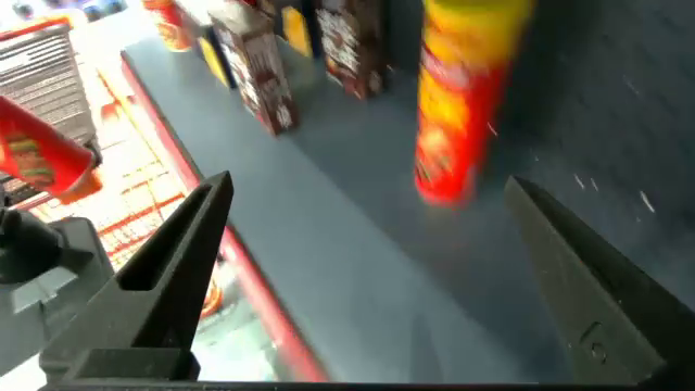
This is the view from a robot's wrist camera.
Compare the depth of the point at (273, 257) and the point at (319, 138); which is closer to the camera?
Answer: That would be the point at (273, 257).
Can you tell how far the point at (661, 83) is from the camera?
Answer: Roughly 0.261 m.
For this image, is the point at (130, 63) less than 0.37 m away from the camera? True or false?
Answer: false
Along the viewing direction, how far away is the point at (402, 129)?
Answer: About 0.496 m from the camera.
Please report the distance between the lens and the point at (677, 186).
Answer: 0.290 m from the camera.
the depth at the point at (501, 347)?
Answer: About 0.303 m.
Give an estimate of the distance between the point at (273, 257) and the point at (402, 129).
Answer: Close to 0.249 m.
